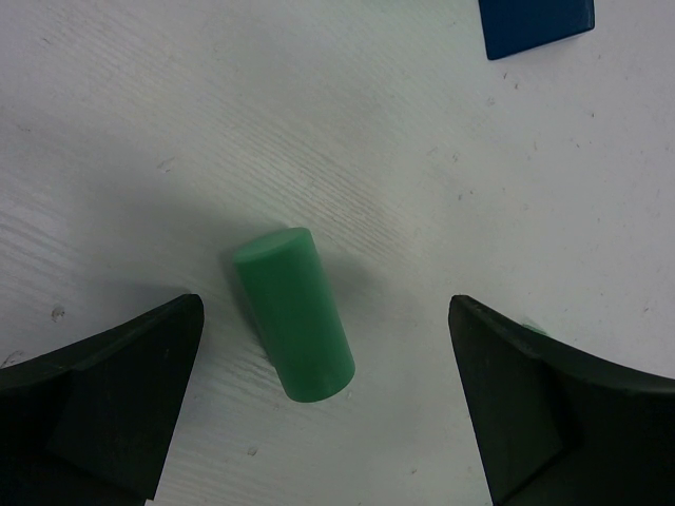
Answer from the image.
Suppose the image is cut down the middle and the two halves trade places. Would the dark blue block at pixel (517, 25) then sit in the right-hand half? No
If you walked around to the far side and faced the camera, would the green cylinder at pixel (285, 281) be on your right or left relative to the dark blue block at pixel (517, 25)? Right
If this photo were rotated 180 degrees, which would then sit nearer the bottom edge, the dark blue block at pixel (517, 25) or the green cylinder at pixel (285, 281)? The dark blue block
